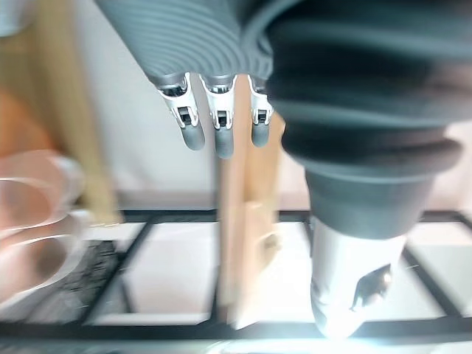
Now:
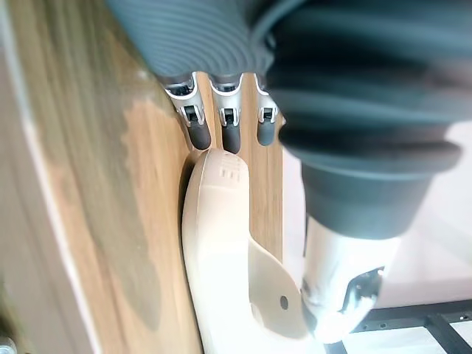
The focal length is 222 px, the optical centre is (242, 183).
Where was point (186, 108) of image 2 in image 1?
on the gripper
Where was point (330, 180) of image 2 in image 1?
on the gripper
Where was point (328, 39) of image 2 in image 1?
on the gripper
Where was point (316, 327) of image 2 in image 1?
on the gripper
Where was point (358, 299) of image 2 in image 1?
on the gripper
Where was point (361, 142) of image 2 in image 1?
on the gripper
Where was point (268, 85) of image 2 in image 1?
on the gripper
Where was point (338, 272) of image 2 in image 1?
on the gripper
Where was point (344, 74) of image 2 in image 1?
on the gripper
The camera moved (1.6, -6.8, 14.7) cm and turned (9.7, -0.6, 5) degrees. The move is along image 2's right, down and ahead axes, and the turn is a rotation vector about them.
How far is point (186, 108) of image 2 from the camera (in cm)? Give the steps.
Match in image 1: it moves with the camera, so can't triangulate
Depth ≈ 9.6 cm
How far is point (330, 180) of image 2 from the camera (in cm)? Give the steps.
Match in image 1: it moves with the camera, so can't triangulate
Depth ≈ 4.9 cm
